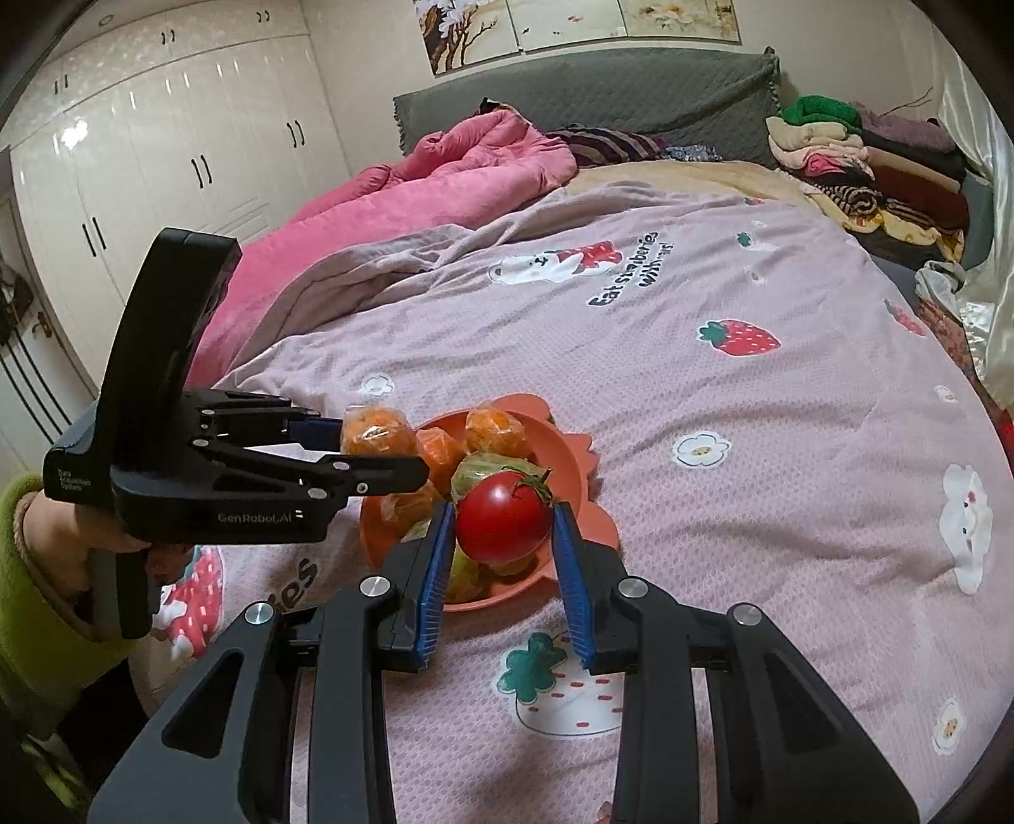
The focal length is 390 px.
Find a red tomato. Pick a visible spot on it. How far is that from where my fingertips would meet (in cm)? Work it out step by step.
Where the fingertips would meet: pixel (505, 524), depth ≈ 12.9 cm
Red tomato: pixel (505, 516), depth ≈ 11.4 cm
Forward = object depth - fingertip depth = 11.4 - 12.9 = -1.5 cm
Right of the fingertips ≈ 0.0 cm
Down from the fingertips ≈ -0.7 cm
Distance = √(forward² + right² + down²) = √((-1.5)² + 0.0² + (-0.7)²) = 1.7 cm
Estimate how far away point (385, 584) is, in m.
0.076
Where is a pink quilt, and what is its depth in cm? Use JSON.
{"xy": [466, 175], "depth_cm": 71.4}
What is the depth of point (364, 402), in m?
0.317
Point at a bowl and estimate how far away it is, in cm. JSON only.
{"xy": [564, 453], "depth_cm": 22.7}
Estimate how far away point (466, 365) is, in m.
0.333
